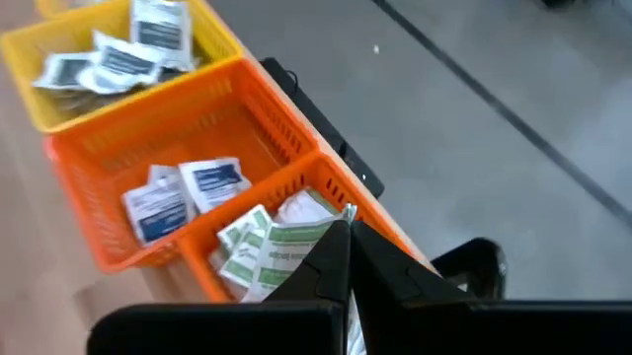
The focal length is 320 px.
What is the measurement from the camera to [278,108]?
24.7 cm

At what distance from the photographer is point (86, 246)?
0.23 m

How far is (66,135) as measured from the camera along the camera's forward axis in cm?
21.2

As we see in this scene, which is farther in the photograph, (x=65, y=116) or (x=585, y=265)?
(x=585, y=265)

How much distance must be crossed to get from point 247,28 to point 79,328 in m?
1.65

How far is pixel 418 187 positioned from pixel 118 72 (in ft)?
3.87

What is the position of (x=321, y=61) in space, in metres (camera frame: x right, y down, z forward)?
(0.006, -0.561, 1.551)

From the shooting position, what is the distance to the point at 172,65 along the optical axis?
273 mm

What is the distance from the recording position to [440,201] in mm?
1268

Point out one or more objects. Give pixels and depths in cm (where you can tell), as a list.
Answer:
- white-and-green strip packet (286, 242)
- yellow tray (59, 104): 24.7 cm

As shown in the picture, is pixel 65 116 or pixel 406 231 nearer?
pixel 65 116

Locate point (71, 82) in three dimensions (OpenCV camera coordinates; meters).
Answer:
(-0.195, -0.075, 0.249)

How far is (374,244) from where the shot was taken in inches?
3.34

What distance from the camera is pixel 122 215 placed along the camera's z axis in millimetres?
235

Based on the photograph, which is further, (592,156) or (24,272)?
(592,156)

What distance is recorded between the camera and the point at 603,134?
1.53 meters

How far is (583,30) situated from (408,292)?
2583 millimetres

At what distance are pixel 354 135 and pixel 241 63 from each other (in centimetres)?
113.2
